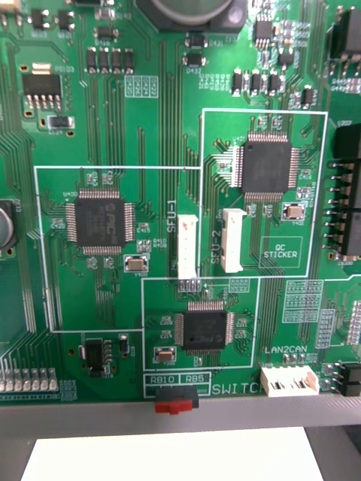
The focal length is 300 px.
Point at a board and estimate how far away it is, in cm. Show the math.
Location: (146, 207)
Edge pixels: (180, 25), (180, 396)
Size in the image = 396 - 25 = 371 px
True size ≈ 7.7 cm
Depth = focal length × true size / size in the image = 300 × 7.7 / 371 = 6.2 cm
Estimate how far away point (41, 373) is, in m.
0.069
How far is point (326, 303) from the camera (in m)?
0.069
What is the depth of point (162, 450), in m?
0.250
